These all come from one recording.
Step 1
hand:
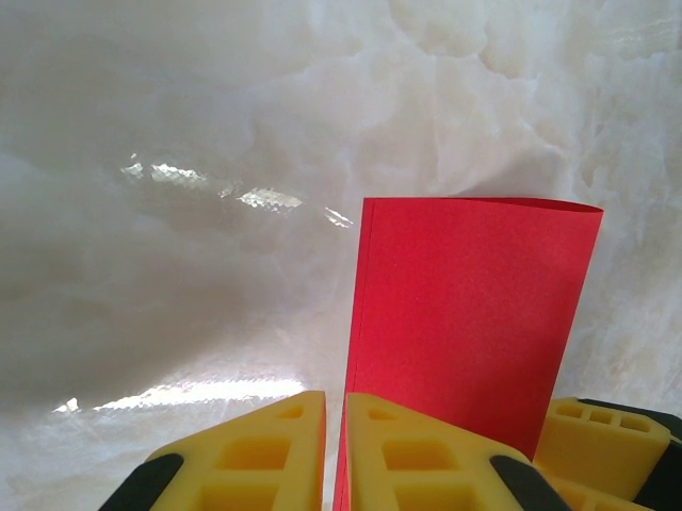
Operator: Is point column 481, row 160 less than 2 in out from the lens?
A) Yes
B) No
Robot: B
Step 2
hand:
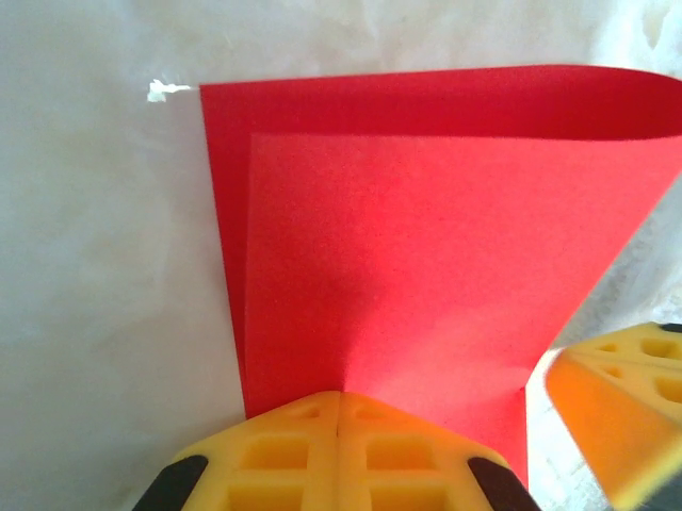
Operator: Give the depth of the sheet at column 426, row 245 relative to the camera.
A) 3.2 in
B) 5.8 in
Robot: A
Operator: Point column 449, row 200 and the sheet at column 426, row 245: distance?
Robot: 0.4 in.
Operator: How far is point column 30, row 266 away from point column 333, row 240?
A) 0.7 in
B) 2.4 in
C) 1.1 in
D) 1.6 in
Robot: D
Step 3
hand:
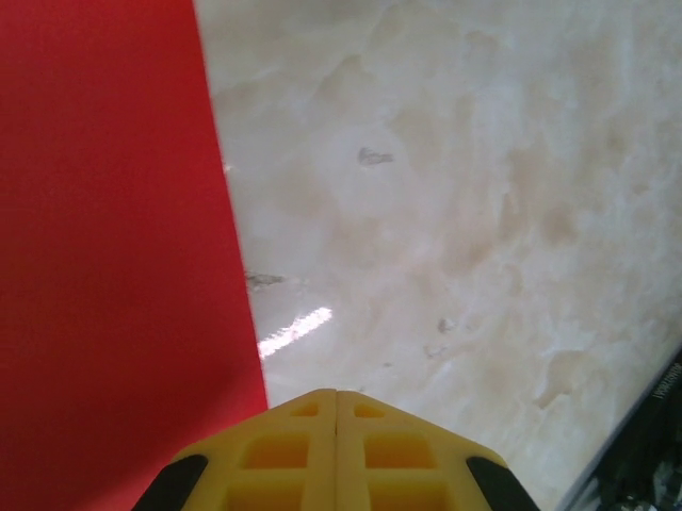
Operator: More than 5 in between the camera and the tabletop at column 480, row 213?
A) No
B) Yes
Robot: B
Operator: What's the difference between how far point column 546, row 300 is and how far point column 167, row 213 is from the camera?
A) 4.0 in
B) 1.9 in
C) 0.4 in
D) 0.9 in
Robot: A
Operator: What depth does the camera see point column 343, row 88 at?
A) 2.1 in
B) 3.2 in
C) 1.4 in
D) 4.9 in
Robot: D
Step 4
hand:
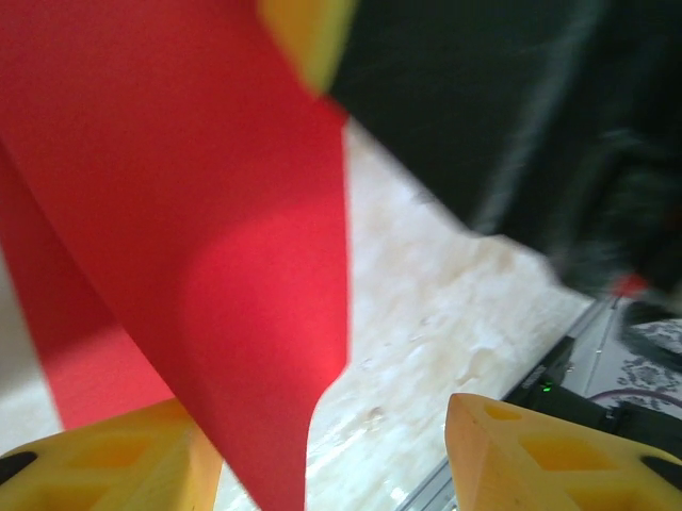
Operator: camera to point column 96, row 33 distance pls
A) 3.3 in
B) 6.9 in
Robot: A
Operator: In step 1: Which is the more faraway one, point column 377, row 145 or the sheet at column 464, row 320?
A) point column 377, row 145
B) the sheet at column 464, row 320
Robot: B
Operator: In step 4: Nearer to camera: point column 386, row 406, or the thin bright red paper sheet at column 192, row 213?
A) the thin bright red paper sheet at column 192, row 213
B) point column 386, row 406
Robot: A
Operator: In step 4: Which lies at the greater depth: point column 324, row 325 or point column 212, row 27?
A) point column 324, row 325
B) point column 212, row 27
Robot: A
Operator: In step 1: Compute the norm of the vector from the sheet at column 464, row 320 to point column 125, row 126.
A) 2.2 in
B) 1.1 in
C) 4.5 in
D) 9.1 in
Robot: C
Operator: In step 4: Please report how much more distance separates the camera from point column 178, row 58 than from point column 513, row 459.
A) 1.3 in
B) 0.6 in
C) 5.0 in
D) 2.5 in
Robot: A
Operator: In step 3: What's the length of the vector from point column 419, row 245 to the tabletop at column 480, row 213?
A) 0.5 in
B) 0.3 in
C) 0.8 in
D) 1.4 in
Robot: D
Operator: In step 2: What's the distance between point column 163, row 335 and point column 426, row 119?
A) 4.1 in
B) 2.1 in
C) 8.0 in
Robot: B
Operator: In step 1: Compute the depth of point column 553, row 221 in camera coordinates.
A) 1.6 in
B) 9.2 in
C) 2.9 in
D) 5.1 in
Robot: D
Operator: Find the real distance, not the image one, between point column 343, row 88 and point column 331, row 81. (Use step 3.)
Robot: 0.2 in.
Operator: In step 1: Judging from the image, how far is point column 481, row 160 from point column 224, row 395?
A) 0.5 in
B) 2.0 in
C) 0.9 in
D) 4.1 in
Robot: D
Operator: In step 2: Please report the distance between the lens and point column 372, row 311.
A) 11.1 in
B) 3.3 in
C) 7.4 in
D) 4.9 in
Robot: B
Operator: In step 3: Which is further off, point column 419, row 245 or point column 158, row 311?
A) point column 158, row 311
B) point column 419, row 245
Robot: B
